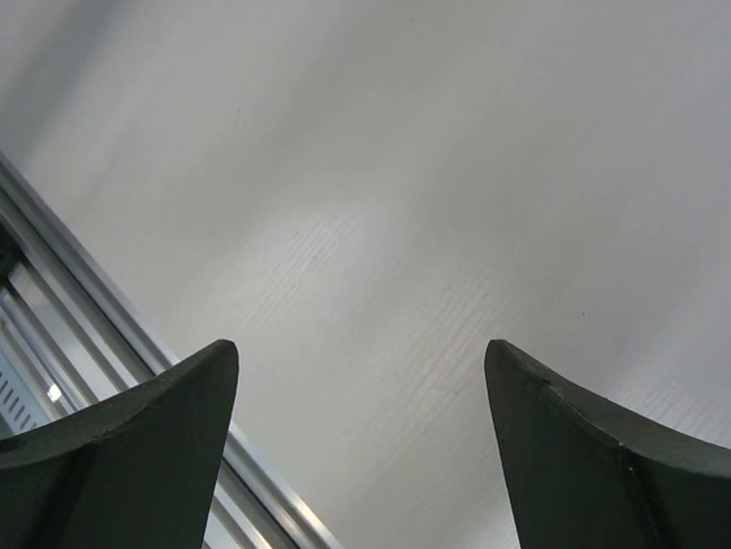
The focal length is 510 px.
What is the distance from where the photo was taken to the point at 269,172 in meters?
0.391

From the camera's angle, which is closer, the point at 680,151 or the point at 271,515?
the point at 680,151

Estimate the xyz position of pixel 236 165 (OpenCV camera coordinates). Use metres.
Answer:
(-0.102, -0.085, 0.404)

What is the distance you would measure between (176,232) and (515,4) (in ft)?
0.995

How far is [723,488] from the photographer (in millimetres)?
49

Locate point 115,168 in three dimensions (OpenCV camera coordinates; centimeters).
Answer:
(-22.2, -9.4, 45.2)

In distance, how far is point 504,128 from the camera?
328 millimetres

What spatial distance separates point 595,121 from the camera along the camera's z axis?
0.308m

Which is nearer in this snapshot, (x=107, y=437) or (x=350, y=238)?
(x=107, y=437)

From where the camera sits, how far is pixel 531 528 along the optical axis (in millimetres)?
107

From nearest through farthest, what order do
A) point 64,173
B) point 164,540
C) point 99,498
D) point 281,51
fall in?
point 99,498, point 164,540, point 281,51, point 64,173

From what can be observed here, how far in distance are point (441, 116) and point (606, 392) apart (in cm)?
20.3

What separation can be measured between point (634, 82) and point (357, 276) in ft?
0.689

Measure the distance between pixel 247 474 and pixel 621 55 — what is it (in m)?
0.373

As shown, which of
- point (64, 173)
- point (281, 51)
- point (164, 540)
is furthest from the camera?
point (64, 173)

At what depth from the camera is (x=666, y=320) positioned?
0.280m

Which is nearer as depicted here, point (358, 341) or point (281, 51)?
point (358, 341)

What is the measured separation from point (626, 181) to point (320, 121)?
21.3 centimetres

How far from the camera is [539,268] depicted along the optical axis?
30.9 centimetres

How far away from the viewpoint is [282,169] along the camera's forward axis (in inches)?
15.24

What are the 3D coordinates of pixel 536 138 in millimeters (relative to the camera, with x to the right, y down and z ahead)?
(108, -86, 319)

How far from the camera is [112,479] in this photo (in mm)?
76

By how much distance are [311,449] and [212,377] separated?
247 mm
